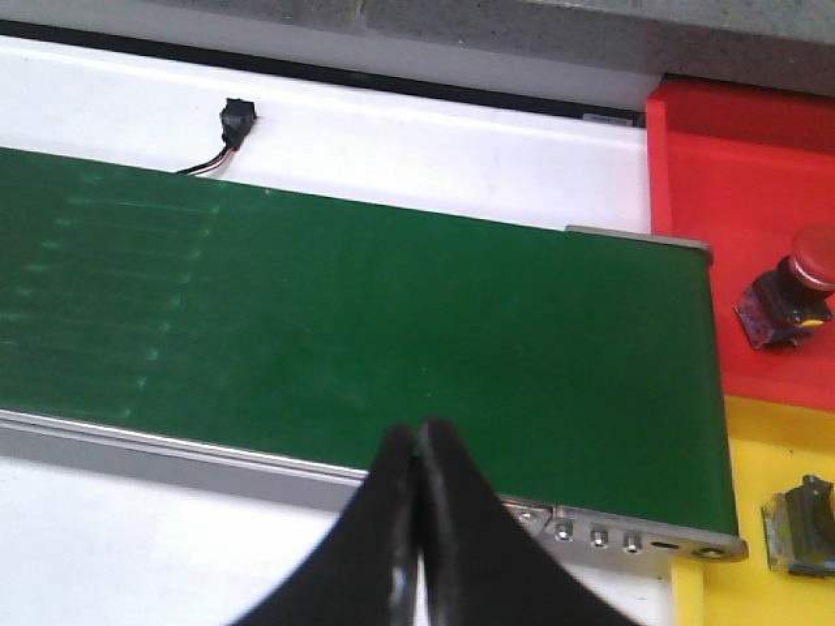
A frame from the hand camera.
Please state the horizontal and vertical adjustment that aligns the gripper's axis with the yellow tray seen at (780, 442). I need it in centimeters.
19.6cm right, 12.7cm down

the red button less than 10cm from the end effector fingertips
no

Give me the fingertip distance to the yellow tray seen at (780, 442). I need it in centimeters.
roughly 31.2cm

